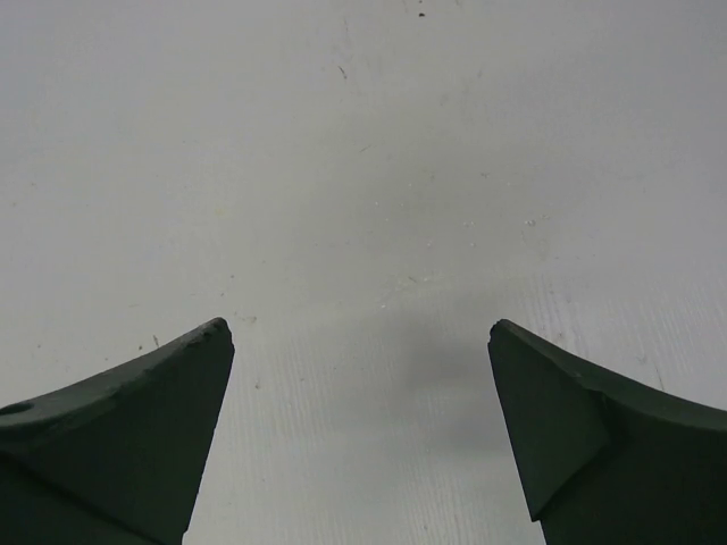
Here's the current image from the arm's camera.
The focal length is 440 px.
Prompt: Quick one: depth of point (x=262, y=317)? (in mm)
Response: approximately 334mm

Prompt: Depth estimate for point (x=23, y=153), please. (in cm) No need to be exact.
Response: approximately 42cm

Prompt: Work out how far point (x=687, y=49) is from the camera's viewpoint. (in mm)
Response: approximately 281mm

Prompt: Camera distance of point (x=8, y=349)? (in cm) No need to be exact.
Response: approximately 40cm

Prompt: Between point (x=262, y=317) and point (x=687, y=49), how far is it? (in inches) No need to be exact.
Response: approximately 13in

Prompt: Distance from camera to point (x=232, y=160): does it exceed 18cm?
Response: yep

